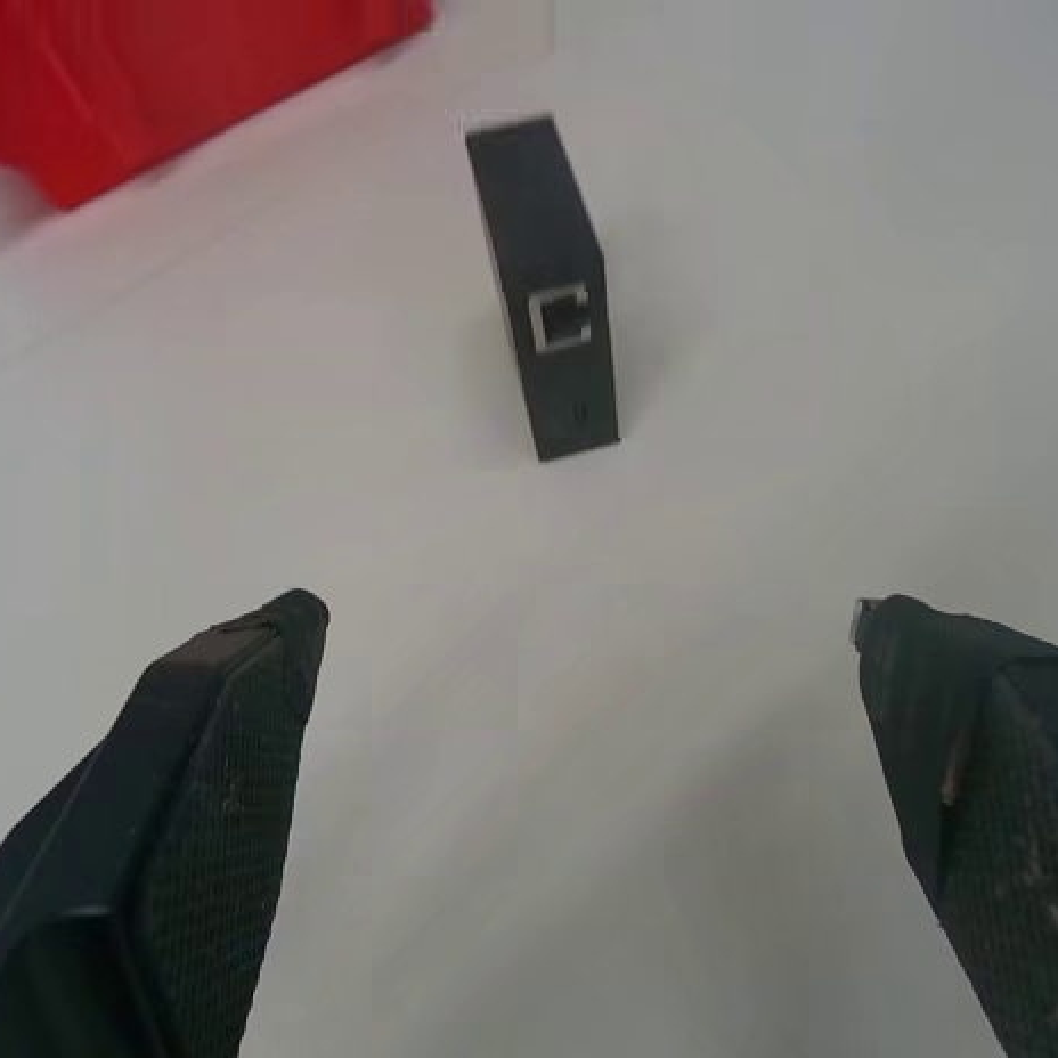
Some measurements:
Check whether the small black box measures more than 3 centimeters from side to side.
no
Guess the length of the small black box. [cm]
around 7.1 centimeters
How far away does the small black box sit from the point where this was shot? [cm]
around 16.3 centimeters
